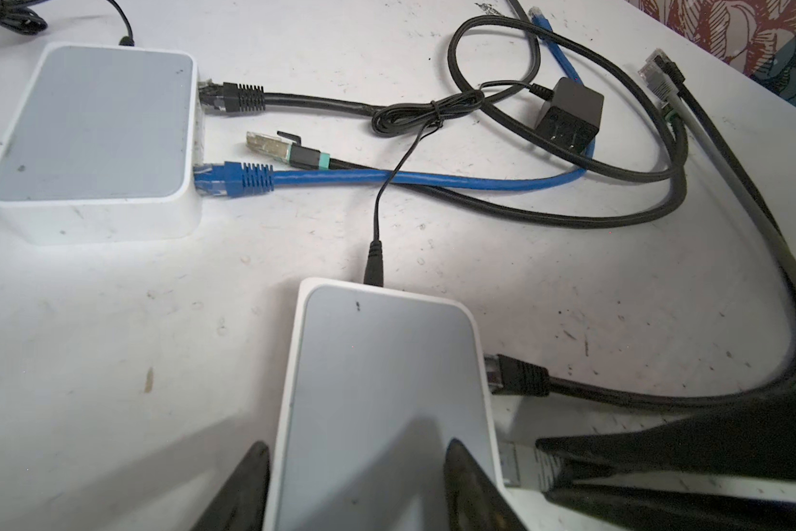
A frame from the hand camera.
Query: Going sideways from the left border of the picture to the blue plug near 236,179, would the path cross the black power adapter's horizontal position? Answer in JSON.
Result: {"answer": "no"}
Query: If this image were displayed normally, would the black power adapter show up on the left or right half? Answer in JSON.
Result: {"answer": "right"}
Query: Is the statement 'the blue plug near 236,179 is to the left of the gripper, as the camera sees it' true or false? Answer in JSON.
Result: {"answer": "true"}
Query: If this photo were flipped left-to-right, on which side would the loose metal-shelled plug near 268,144 appear, right or left? Answer in JSON.
Result: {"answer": "right"}
Query: If a perception system reported the loose metal-shelled plug near 268,144's side relative to the gripper in the camera view with left and right swapped by a bug, which side would it report, right or left? Answer in JSON.
Result: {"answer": "right"}
Query: Suppose a person claims the blue plug near 236,179 is farther from the lens than the black power adapter. Is that person right or wrong? Answer in JSON.
Result: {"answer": "wrong"}
